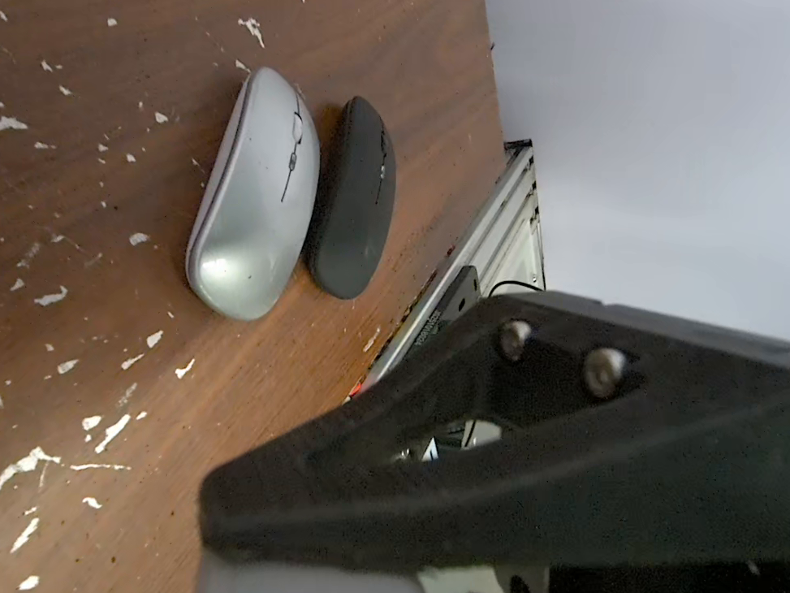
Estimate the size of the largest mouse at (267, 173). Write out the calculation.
True size ≈ 10.3 cm
Edge pixels: (223, 313), (294, 89)
Size in pixels = sqrt((294 - 223)^2 + (313 - 89)^2) = 235 px
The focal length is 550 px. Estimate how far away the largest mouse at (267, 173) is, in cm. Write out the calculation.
Depth = focal length * true size / size in pixels = 550 * 10.3 / 235 = 24.1 cm
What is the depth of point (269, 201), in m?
0.24
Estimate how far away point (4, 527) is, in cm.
17.7
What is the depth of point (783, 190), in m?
0.54
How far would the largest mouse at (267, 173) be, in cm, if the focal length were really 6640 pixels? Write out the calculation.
Depth = focal length * true size / size in pixels = 6640 * 10.3 / 235 = 291.0 cm
